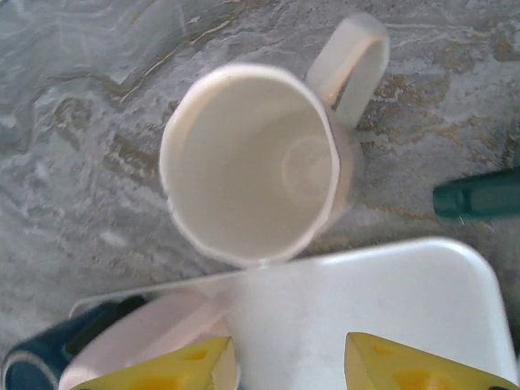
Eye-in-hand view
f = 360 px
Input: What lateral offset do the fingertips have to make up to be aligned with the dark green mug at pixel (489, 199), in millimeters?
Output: 72 right
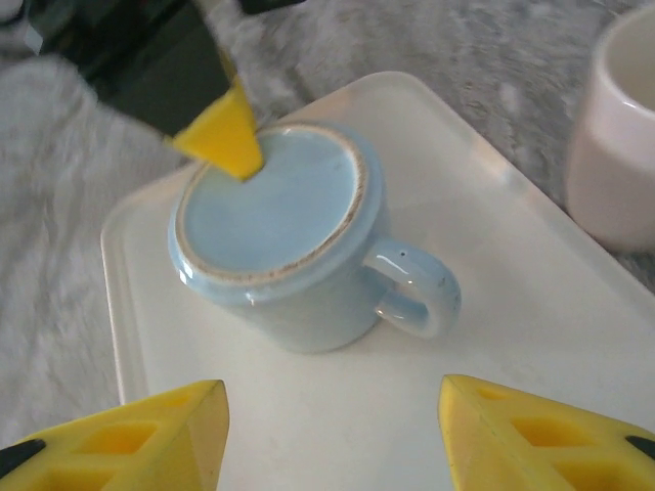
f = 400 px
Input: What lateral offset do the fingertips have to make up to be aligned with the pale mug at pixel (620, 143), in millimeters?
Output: 116 right
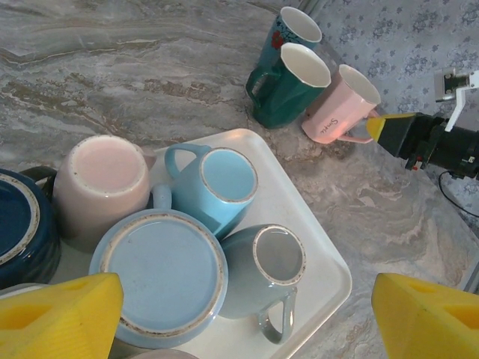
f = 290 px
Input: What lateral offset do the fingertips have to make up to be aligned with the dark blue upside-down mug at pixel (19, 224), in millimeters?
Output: 149 left
